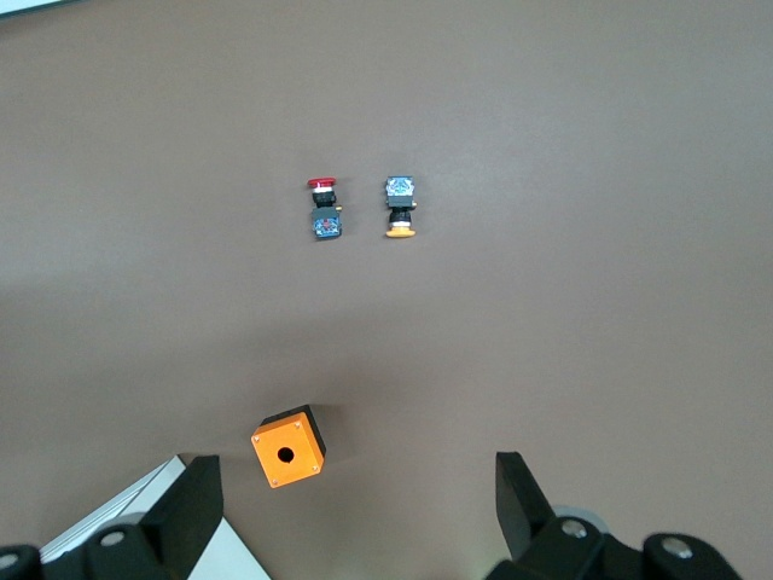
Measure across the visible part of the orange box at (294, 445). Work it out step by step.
Real size: about 8.2 cm
Edge pixels: (258, 458), (317, 438)
Size in the image = sqrt((317 - 258)^2 + (458 - 438)^2) = 62 px
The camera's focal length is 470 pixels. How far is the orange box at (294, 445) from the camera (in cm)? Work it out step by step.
Depth = focal length * real size / size in the image = 470 * 8.2 / 62 = 62.2 cm
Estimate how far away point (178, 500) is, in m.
0.122
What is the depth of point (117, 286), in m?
0.657
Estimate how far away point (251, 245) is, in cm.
64.8
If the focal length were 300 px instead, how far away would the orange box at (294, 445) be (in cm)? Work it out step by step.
Depth = focal length * real size / size in the image = 300 * 8.2 / 62 = 39.7 cm
